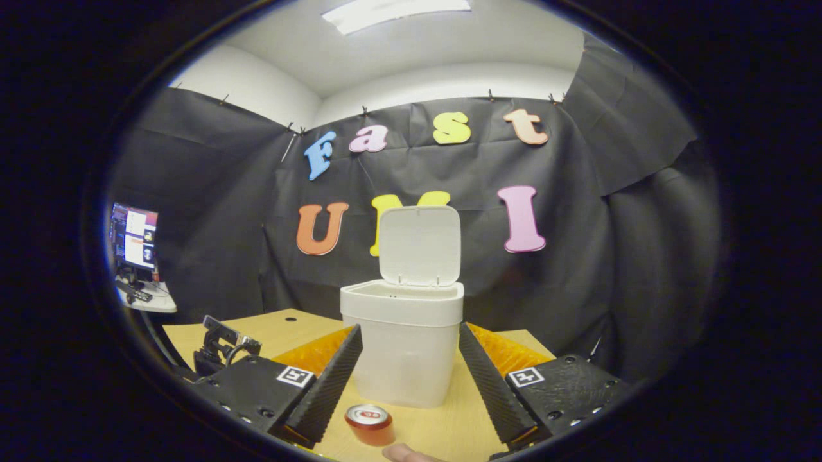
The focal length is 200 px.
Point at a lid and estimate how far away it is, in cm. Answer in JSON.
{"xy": [420, 233], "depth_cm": 46.5}
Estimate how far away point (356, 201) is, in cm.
93.7
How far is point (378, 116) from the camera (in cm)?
105.8
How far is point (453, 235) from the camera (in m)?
0.441
